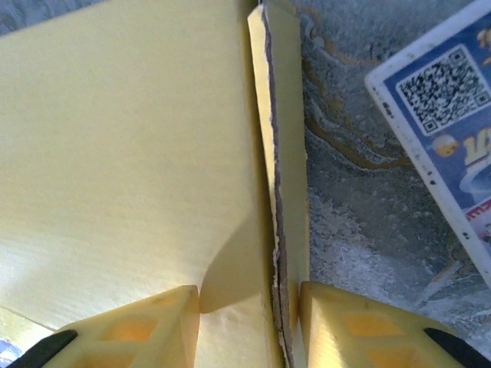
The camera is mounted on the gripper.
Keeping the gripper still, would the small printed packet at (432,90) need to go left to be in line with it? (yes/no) yes
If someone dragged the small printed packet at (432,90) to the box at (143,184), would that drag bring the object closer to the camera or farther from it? farther
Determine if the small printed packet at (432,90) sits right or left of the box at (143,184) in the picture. right
